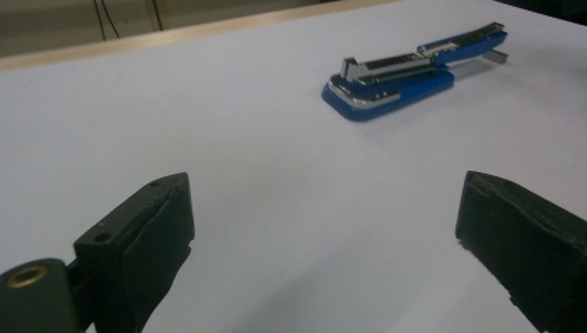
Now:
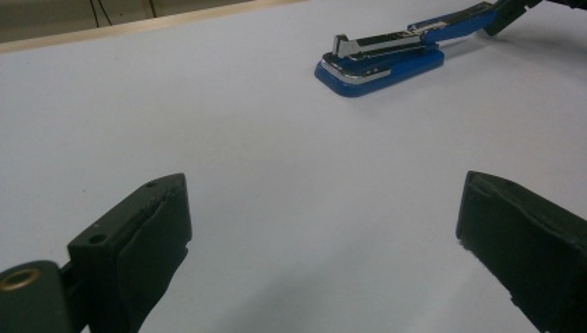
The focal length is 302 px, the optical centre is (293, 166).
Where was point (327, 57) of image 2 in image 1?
[335, 80]
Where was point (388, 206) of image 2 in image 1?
[400, 245]
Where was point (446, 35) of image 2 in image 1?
[456, 56]
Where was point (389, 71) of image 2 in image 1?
[399, 95]
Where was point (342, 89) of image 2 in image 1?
[350, 114]
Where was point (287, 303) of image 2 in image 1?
out of view
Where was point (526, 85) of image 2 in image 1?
[540, 109]
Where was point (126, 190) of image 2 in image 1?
hidden
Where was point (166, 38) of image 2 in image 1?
[171, 55]
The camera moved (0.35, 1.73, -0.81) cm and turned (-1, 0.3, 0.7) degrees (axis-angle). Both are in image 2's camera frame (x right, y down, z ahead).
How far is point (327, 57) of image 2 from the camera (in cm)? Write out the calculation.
In image 1: (335, 80)
Lens distortion: small
Corrected for the turn = (335, 80) rotated by (1, -0.3, -0.7) degrees = (333, 74)
Parallax in y = 74 - 57 = 17 px
Pixels from centre = 74 - 166 = -92 px
Depth = (focal length · move down - pixels from centre · move ahead) / parallax = (302 · 1.73 - (-92) · (-0.81)) / 17 = (522.46 - 74.52) / 17 = 447.94 / 17 = 26.3 cm
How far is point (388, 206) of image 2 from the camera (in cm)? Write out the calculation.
In image 1: (400, 245)
Lens distortion: small
Corrected for the turn = (400, 245) rotated by (1, -0.3, -0.7) degrees = (399, 238)
Parallax in y = 238 - 206 = 32 px
Pixels from centre = 238 - 166 = 72 px
Depth = (focal length · move down - pixels from centre · move ahead) / parallax = (302 · 1.73 - 72 · (-0.81)) / 32 = (522.46 - (-58.32)) / 32 = 580.78 / 32 = 18.1 cm
